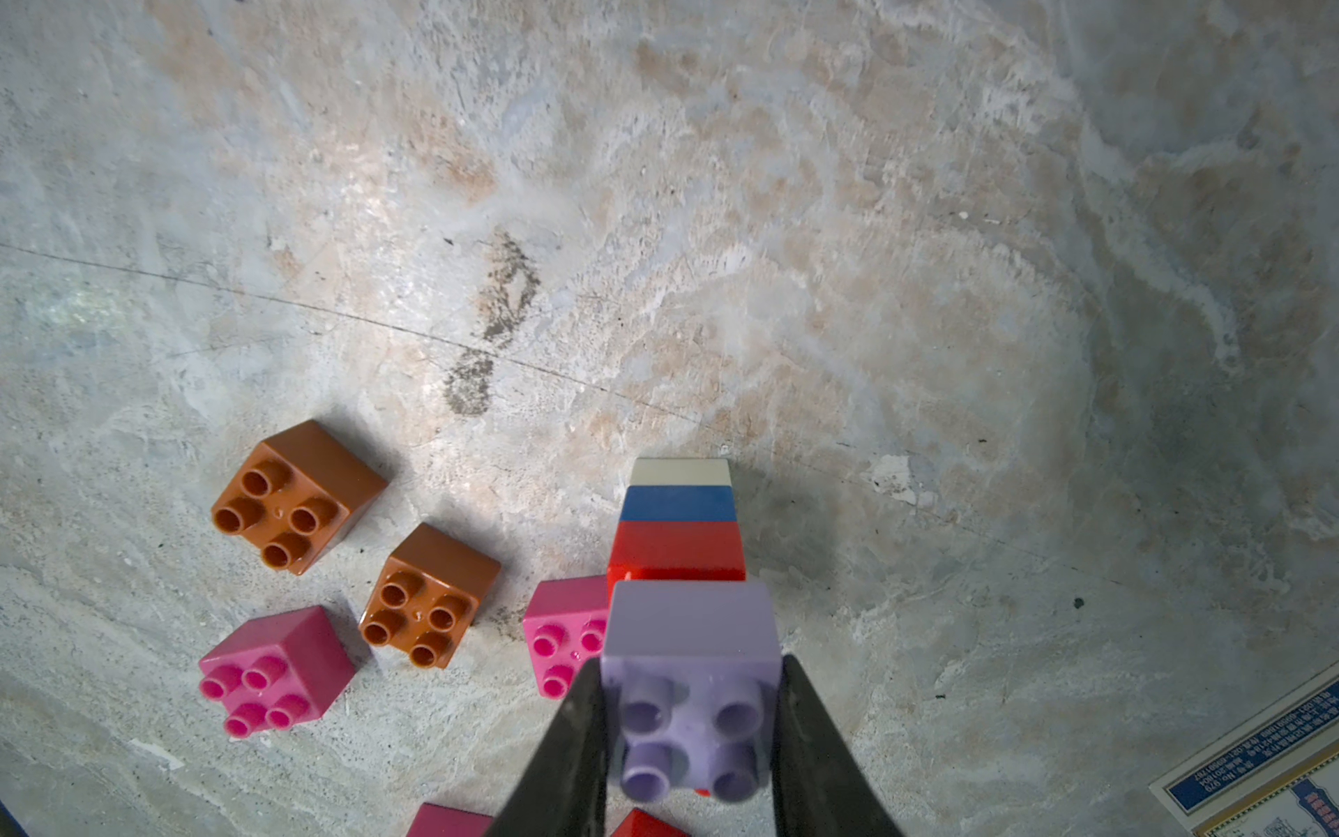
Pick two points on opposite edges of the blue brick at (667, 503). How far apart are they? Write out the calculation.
Real span ≈ 3.1 cm
Edge pixels: (623, 503), (734, 503)
Apparent span = 734 - 623 = 111 px
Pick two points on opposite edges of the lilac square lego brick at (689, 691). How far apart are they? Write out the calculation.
Real span ≈ 3.0 cm
Edge pixels: (606, 691), (776, 691)
Apparent span = 776 - 606 = 170 px
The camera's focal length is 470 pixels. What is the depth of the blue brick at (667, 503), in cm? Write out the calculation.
Distance = focal length · real span / apparent span = 470 · 3.1 / 111 = 13.1 cm
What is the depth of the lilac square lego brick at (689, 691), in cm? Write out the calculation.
Distance = focal length · real span / apparent span = 470 · 3.0 / 170 = 8.3 cm
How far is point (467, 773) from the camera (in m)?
0.202
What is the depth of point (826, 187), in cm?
13.4
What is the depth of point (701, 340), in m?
0.147
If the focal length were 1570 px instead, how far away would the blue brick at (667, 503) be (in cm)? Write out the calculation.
Distance = focal length · real span / apparent span = 1570 · 3.1 / 111 = 43.8 cm
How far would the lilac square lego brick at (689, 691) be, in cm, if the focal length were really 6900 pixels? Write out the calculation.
Distance = focal length · real span / apparent span = 6900 · 3.0 / 170 = 121.8 cm
